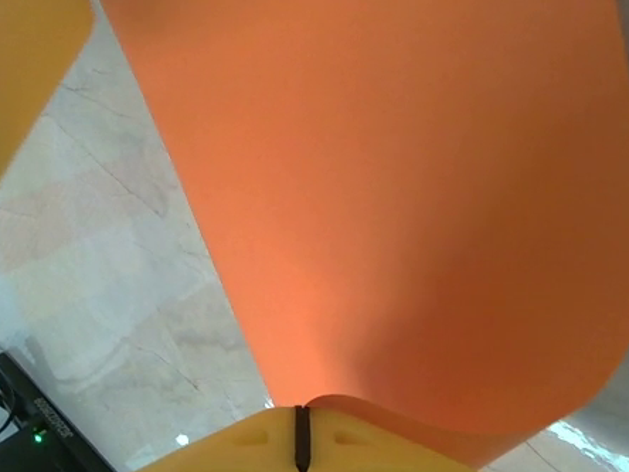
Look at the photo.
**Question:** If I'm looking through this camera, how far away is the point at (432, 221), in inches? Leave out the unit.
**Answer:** 3.4

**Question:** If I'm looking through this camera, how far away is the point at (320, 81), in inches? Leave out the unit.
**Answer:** 3.6

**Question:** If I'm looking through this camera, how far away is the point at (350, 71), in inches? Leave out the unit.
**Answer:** 3.4

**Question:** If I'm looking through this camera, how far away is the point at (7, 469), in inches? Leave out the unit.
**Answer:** 13.8

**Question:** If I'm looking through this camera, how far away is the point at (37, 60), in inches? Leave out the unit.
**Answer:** 3.1

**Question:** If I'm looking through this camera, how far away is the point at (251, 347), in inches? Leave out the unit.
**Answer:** 5.8

